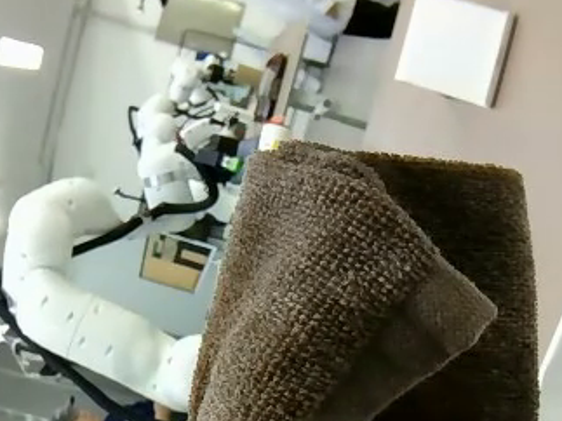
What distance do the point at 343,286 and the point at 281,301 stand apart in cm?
1.2

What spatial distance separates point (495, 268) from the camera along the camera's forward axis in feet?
0.445

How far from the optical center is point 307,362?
0.352 feet

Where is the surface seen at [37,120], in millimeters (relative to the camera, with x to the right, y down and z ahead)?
(-2093, -818, 5240)

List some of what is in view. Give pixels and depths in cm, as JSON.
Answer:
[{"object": "cloth", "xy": [373, 327], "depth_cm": 10.9}]

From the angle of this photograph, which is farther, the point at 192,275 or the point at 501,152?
the point at 192,275

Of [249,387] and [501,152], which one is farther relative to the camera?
[501,152]

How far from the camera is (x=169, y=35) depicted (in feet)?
20.195

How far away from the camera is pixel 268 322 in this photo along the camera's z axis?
0.112 metres

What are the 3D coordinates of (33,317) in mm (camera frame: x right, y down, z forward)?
(-376, 160, 912)

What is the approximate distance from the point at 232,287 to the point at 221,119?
1.124 metres

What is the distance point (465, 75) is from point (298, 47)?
1.690 meters

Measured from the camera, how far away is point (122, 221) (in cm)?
115.3

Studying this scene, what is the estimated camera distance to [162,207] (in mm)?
1223

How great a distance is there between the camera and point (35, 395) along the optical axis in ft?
15.012

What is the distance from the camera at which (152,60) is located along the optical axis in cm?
603.4

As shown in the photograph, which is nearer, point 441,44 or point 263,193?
point 263,193

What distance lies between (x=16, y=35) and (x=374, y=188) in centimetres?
468.6
